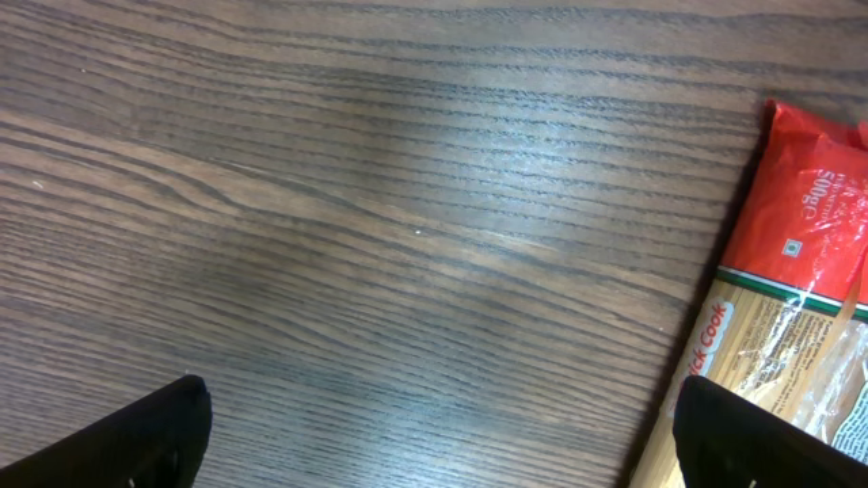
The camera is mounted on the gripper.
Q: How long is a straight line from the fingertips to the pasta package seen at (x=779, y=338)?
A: 5.9 inches.
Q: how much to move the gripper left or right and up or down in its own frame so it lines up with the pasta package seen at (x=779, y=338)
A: Right by 5.2 inches, down by 1.3 inches.
